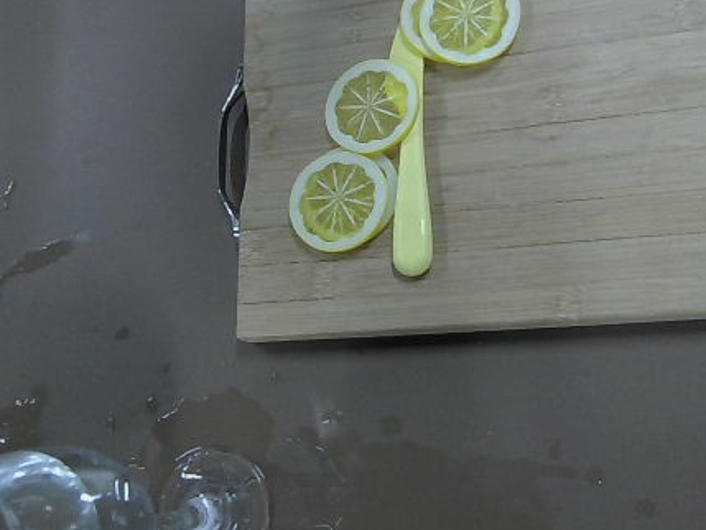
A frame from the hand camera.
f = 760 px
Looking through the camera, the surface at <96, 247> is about 499 mm away.
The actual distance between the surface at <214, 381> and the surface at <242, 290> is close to 58 mm.
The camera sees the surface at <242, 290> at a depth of 444 mm.
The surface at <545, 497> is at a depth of 388 mm.
